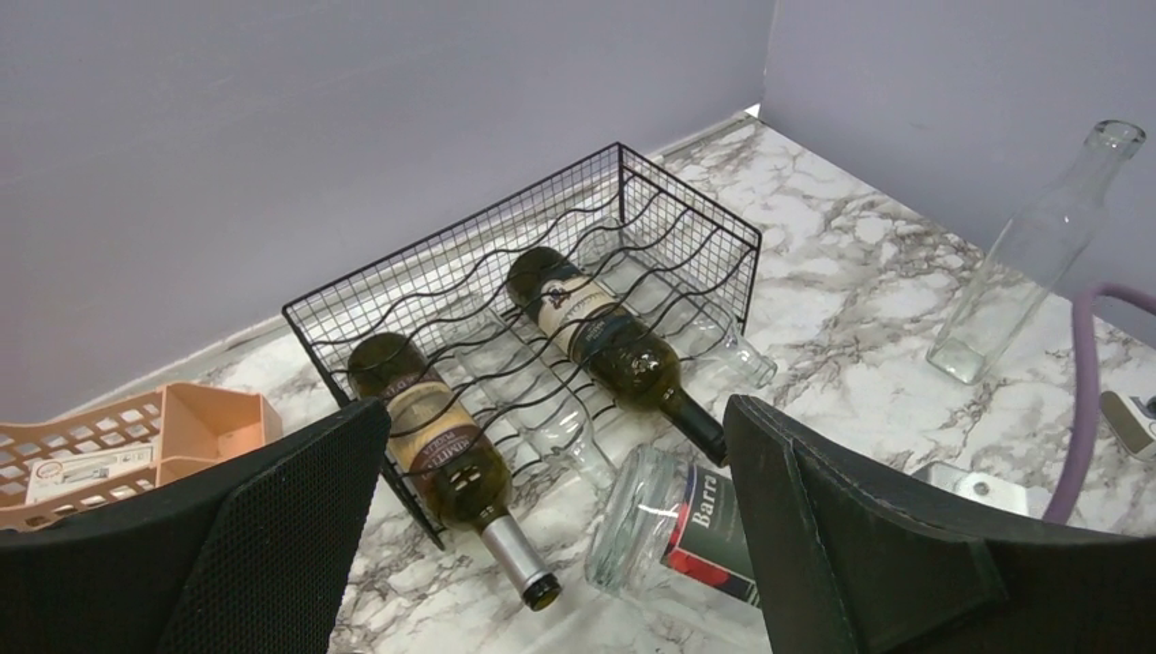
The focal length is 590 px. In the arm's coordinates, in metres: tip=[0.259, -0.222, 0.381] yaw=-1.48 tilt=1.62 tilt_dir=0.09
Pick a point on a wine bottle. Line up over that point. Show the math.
Wine bottle: at (592, 326)
Where the gripper would land: below the picture
Gap right in the picture ≈ 0.005 m
Gap up in the picture ≈ 0.290 m
Picture right, in the arm's axes = (cos(yaw), sin(yaw)) = (cos(-1.48), sin(-1.48)) = (0.091, -0.996)
Picture up, in the arm's axes = (-sin(yaw), cos(yaw)) = (0.996, 0.091)
Move = gap right × picture right + gap up × picture up = 0.005 × (0.091, -0.996) + 0.290 × (0.996, 0.091) = (0.289, 0.021) m
Goal = tip + move = (0.259, -0.222) + (0.289, 0.021) = (0.548, -0.201) m
Length of the move = √(0.289² + 0.021²) = 0.290 m
Lined up to begin with (within 0.02 m)? 0.290 ≥ 0.02, so no
